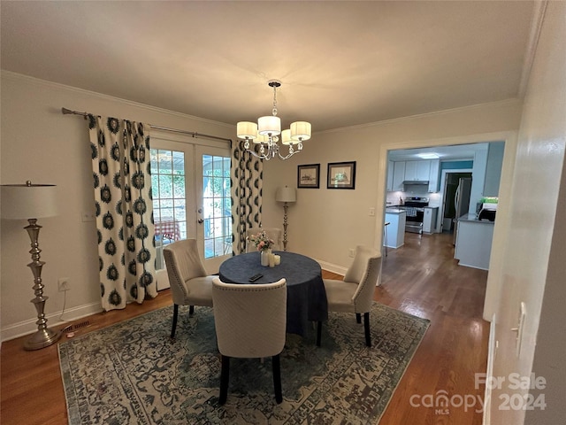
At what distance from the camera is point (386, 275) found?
3975mm

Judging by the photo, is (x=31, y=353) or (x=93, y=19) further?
(x=31, y=353)

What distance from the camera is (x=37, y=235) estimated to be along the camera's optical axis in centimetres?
219

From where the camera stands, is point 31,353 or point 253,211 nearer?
point 31,353

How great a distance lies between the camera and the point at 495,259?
2.69 meters

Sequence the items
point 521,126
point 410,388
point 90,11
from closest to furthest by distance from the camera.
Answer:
point 90,11
point 410,388
point 521,126

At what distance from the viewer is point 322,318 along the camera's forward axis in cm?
211

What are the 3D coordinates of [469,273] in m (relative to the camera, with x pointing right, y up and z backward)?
(3.32, -1.08, -4.21)

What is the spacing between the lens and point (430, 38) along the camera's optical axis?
151 centimetres

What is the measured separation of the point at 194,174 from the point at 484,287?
4.74 metres

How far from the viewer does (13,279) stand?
2281mm

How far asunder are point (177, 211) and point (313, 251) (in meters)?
2.49

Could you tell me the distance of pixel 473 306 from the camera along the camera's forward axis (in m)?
3.03

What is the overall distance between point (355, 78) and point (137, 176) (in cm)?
263

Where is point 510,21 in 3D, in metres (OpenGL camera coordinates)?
(1.29, 1.08, -1.34)

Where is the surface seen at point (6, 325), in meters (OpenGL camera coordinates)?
(-2.65, -1.08, -2.27)

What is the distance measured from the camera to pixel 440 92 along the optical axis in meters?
2.34

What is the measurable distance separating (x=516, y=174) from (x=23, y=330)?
16.1ft

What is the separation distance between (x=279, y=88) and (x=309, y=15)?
997mm

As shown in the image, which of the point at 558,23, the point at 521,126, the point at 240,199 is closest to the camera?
the point at 558,23

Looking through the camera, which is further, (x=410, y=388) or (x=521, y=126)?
(x=521, y=126)

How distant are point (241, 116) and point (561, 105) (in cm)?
324

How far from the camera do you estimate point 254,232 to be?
132 inches
